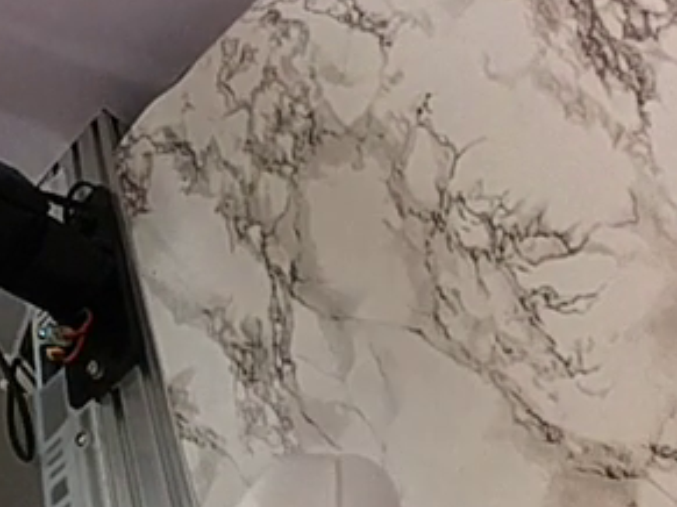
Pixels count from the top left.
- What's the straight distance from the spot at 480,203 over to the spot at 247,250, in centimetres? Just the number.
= 15.8
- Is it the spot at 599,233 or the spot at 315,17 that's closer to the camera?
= spot at 599,233
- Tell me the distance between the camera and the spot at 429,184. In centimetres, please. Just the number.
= 40.5
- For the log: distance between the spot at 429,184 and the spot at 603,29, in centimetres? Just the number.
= 12.0
